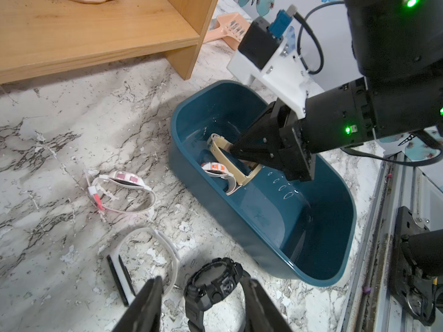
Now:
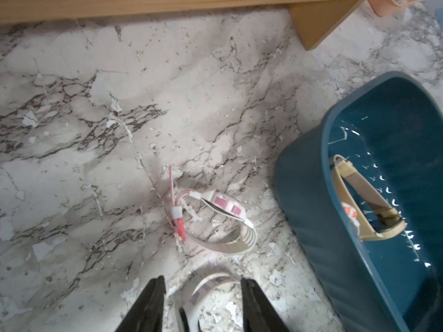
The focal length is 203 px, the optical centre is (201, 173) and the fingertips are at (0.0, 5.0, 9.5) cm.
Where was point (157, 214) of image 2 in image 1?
[82, 201]
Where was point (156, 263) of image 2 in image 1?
[86, 232]
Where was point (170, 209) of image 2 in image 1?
[92, 195]
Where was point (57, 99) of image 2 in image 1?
out of view
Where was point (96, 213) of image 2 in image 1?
[33, 208]
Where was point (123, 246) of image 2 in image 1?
[58, 226]
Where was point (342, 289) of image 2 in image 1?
[232, 226]
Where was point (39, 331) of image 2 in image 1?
out of view
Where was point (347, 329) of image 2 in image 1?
[247, 251]
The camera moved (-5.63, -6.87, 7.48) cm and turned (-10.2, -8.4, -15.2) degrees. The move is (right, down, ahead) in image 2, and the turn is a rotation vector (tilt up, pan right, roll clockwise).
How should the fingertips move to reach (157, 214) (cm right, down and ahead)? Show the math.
Match in image 1: (82, 201)
Lens distortion: small
Without the rotation = (82, 201) rotated by (10.2, 8.4, 15.2) degrees = (120, 138)
Disparity in y = 138 - 214 = -76 px
Pixels from centre = 138 - 173 = -35 px
Depth = (focal length * move down - pixels from centre * move ahead) / disparity = (203 * (-6.87) - (-35) * 7.48) / (-76) = (-1394.61 - (-261.8)) / (-76) = -1132.81 / (-76) = 14.9 cm
Right of the camera ~ -3.2 cm
Down from the camera ~ 2.8 cm
From the fingertips = (right, down, depth) - fingertips = (-3.2, 2.8, 14.9) - (0.0, 5.0, 9.5) = (-3.2, -2.2, 5.4) cm
Between the fingers? no
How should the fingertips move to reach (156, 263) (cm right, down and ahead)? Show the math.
Match in image 1: (86, 232)
Lens distortion: small
Without the rotation = (86, 232) rotated by (10.2, 8.4, 15.2) degrees = (119, 167)
Disparity in y = 167 - 263 = -96 px
Pixels from centre = 167 - 173 = -6 px
Depth = (focal length * move down - pixels from centre * move ahead) / disparity = (203 * (-6.87) - (-6) * 7.48) / (-96) = (-1394.61 - (-44.88)) / (-96) = -1349.73 / (-96) = 14.1 cm
Right of the camera ~ -3.1 cm
Down from the camera ~ 5.9 cm
From the fingertips = (right, down, depth) - fingertips = (-3.1, 5.9, 14.1) - (0.0, 5.0, 9.5) = (-3.1, 0.9, 4.6) cm
Between the fingers? no
